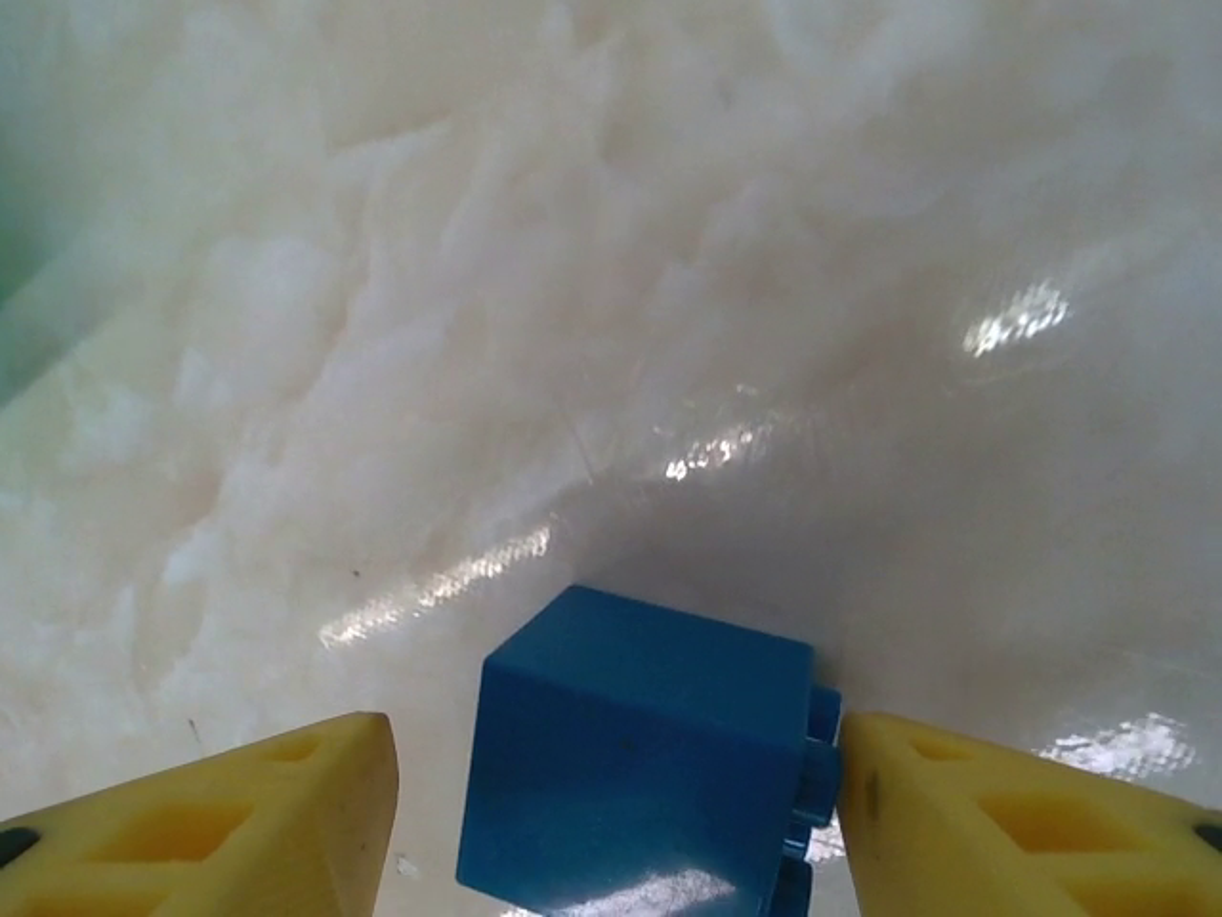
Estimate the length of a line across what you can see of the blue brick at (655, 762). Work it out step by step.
Actual size ≈ 4.4 cm
Edge pixels: (476, 739), (837, 786)
Apparent size = √((837 - 476)² + (786 - 739)²) = 364 px
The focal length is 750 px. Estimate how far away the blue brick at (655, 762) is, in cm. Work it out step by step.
Distance from the camera = focal length × actual size / apparent size = 750 × 4.4 / 364 = 9.1 cm
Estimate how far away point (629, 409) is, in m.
0.113
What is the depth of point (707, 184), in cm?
10.5
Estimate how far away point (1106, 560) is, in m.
0.097
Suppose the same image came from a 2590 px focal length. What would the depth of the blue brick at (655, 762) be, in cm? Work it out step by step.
Distance from the camera = focal length × actual size / apparent size = 2590 × 4.4 / 364 = 31.3 cm
